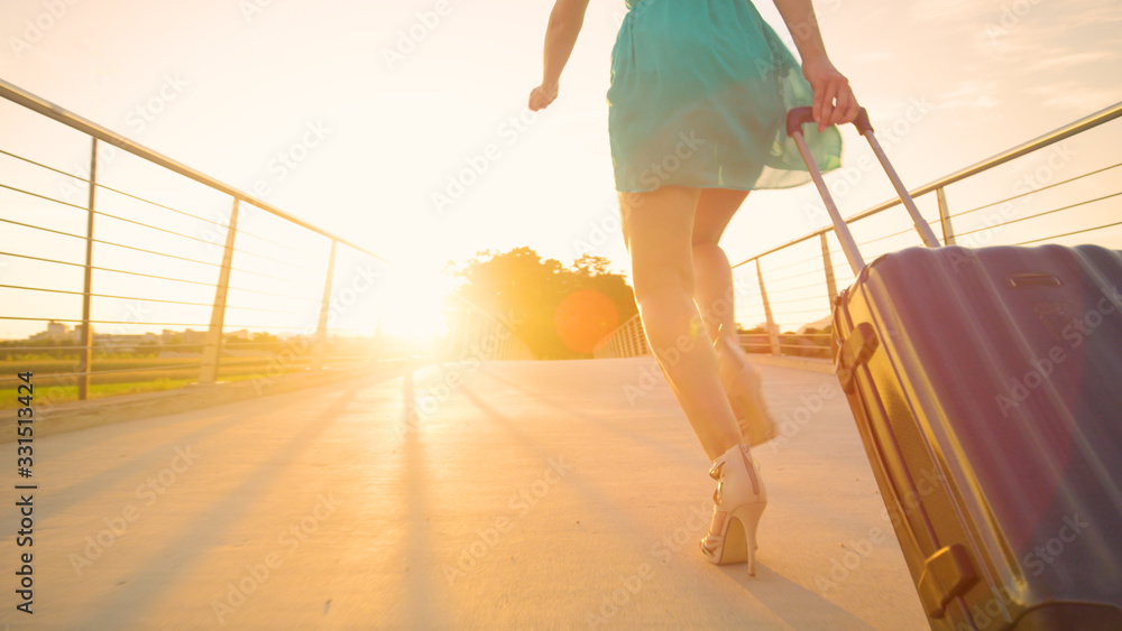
Prompt: I'd like to know the distance between the railing post at <86, 290> and the suitcase telescoping handle at <836, 217>. Round it.
Response: 269 cm

Prompt: I'd like to know the distance between the spot at pixel <1044, 540> and the high heel shoe at <735, 509>. Round it.
Response: 47 cm

Prompt: I'd like to know the distance between the spot at pixel <732, 87> and the spot at pixel <654, 90>. Round it.
Response: 14 cm

Prompt: How much further away from here is the railing post at <86, 290> than the suitcase telescoping handle at <836, 217>? Round it.
Response: 151 cm

Prompt: How far into the scene is the high heel shoe at <735, 509>, counting from the camera? Round it.
Response: 110 cm

Prompt: How far is the spot at pixel <654, 90> from where the picture was taken? Round it.
Response: 124 cm

